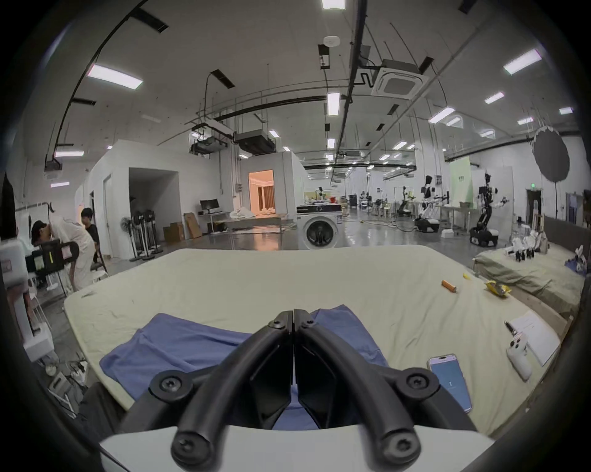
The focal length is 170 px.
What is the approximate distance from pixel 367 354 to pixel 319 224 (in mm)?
2047

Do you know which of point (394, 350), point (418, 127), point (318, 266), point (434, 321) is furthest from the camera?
point (418, 127)

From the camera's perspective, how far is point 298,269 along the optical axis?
86.1cm

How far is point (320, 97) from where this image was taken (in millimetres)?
3754

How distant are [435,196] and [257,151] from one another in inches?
257.42

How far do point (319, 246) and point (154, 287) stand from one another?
197.7 centimetres

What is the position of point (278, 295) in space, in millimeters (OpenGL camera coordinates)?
(-65, -216, -616)

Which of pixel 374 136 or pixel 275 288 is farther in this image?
pixel 374 136

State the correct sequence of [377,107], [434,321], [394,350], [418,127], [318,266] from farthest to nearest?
1. [377,107]
2. [418,127]
3. [318,266]
4. [434,321]
5. [394,350]

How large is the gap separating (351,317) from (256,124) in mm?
9526

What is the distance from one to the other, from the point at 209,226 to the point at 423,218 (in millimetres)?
7077

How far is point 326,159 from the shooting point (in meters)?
8.424

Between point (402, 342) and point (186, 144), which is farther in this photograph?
point (186, 144)

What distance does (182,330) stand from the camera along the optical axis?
39.1 centimetres

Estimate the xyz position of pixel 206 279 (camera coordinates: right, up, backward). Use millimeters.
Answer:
(-434, -209, -760)

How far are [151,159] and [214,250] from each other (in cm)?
490.7

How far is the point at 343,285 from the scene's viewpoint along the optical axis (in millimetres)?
651

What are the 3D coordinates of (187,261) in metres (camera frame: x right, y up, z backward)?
(-0.741, -0.170, -1.049)

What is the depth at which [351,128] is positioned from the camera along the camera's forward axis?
26.093 ft

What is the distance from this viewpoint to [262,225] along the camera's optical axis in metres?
2.346

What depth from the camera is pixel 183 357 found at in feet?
0.973

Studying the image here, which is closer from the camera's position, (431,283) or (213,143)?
(431,283)

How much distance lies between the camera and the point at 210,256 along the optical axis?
1.141m
